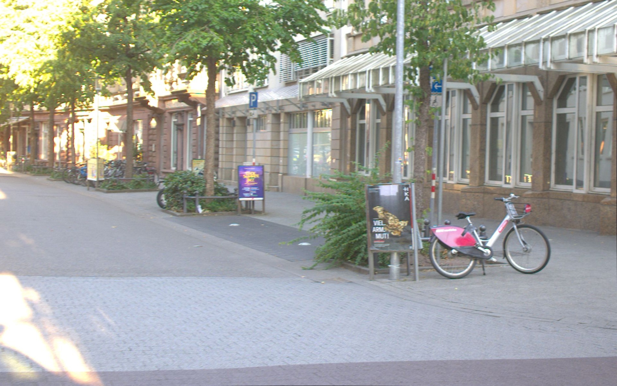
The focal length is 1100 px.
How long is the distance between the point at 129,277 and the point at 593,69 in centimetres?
952

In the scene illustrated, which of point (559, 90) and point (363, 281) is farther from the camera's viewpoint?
point (559, 90)

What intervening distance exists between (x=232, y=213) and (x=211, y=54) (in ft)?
13.7

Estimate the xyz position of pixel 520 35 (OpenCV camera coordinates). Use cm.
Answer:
(415, -295, 2134)

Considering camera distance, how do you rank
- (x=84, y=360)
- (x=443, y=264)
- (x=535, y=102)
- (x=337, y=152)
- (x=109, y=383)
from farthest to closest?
(x=337, y=152), (x=535, y=102), (x=443, y=264), (x=84, y=360), (x=109, y=383)

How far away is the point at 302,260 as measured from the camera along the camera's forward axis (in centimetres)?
1719

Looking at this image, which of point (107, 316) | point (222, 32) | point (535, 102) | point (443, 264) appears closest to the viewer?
point (107, 316)

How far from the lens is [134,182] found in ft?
138

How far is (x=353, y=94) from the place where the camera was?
3026 centimetres

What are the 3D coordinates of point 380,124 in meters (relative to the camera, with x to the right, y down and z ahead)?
(2.16, -1.87, 31.95)

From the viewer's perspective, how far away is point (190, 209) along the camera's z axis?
29.1 metres

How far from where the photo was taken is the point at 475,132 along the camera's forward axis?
87.0 ft

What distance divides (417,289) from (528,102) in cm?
1119

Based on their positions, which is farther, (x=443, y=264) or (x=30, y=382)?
(x=443, y=264)

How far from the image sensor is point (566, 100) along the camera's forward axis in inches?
878

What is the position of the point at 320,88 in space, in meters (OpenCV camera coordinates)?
(0.40, -2.94, 32.31)

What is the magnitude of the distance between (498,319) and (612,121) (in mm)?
10759

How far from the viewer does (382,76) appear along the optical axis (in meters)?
27.4

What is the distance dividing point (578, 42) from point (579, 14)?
193cm

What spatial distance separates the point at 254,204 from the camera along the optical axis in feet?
95.8

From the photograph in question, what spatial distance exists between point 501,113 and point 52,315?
1637 centimetres

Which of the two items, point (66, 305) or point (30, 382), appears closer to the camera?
point (30, 382)

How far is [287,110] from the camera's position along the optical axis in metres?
40.5
